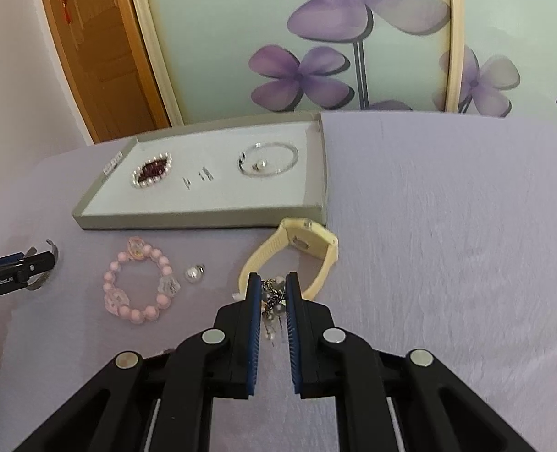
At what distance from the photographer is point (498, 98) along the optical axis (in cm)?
63.1

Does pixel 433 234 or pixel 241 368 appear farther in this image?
pixel 433 234

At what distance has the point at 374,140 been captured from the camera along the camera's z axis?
0.340m

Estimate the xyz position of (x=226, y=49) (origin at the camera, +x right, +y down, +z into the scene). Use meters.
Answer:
(-0.136, -0.464, 0.630)

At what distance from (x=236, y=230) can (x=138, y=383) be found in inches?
8.15

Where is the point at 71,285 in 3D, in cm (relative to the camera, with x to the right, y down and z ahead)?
(-21.8, 6.7, 23.5)

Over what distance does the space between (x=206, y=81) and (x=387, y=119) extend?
0.550 meters

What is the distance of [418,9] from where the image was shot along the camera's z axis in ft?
1.587

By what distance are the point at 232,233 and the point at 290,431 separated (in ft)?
0.578

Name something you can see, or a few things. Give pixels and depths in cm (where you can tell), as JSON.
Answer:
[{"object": "pink bead bracelet", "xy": [138, 284]}, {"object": "purple cloth", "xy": [480, 279], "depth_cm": 18.2}, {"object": "grey tray", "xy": [201, 218], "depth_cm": 25.3}, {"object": "small pearl", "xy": [194, 274], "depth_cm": 22.2}, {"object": "yellow watch", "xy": [297, 252], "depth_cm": 23.4}]

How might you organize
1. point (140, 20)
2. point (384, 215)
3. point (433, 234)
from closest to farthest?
point (433, 234) < point (384, 215) < point (140, 20)

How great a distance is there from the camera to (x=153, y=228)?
0.911 ft

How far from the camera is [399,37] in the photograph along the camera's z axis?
0.553m

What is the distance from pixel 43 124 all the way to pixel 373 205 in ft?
6.188

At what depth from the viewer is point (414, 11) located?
0.490 m

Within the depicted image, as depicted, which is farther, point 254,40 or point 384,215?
point 254,40

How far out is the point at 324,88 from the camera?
693 millimetres

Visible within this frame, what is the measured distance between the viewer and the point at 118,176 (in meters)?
0.356
